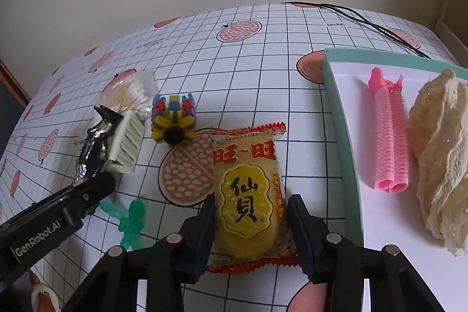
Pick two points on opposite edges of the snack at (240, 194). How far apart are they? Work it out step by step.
Physical span ≈ 3.8 cm
Edge pixels: (215, 196), (282, 192)
Span in the image = √((282 − 215)² + (196 − 192)²) = 67 px
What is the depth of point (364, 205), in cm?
11.7
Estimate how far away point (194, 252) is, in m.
0.072
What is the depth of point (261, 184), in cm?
11.2
